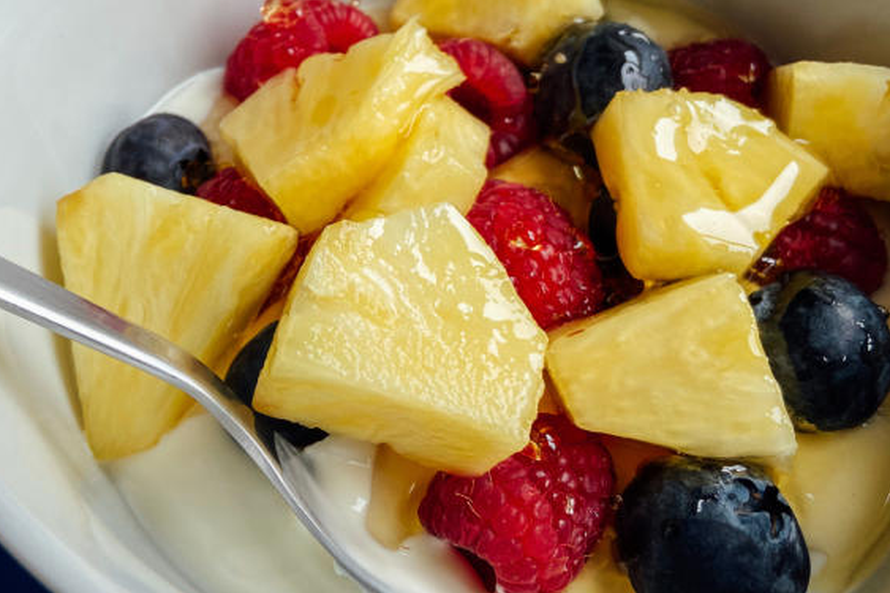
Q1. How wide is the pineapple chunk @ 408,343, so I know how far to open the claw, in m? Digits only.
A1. 0.024

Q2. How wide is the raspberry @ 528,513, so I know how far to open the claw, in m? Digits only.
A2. 0.016

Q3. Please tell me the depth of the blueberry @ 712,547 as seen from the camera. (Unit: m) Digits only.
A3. 0.154

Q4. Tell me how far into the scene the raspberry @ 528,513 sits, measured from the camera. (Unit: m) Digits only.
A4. 0.157

